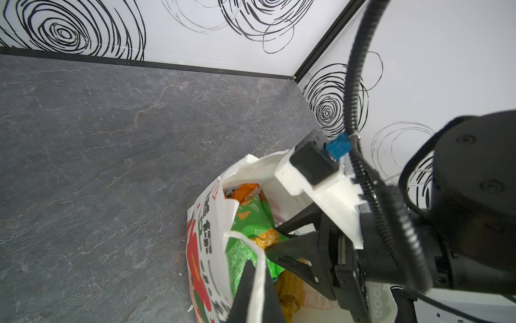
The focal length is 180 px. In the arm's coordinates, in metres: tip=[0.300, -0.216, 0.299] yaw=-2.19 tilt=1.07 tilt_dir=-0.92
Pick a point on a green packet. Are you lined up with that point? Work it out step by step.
Green packet: pixel (253, 222)
Going straight down, the gripper lands at: (176, 273)
Offset right in the image: about 0.055 m
Offset up in the image: about 0.049 m
Image right, in the arm's axes = (cos(yaw), sin(yaw)) = (cos(-2.19), sin(-2.19)) = (-0.580, -0.814)
Image up, in the arm's axes = (-sin(yaw), cos(yaw)) = (0.814, -0.580)
Move = offset right * image right + offset up * image up = 0.055 * (-0.580, -0.814) + 0.049 * (0.814, -0.580) = (0.008, -0.073) m
Goal = tip + move = (0.300, -0.216) + (0.008, -0.073) = (0.308, -0.289) m
Distance to move = sqrt(0.008^2 + (-0.073)^2) = 0.073 m
Lined up (within 0.02 m)? 0.073 >= 0.02, so no
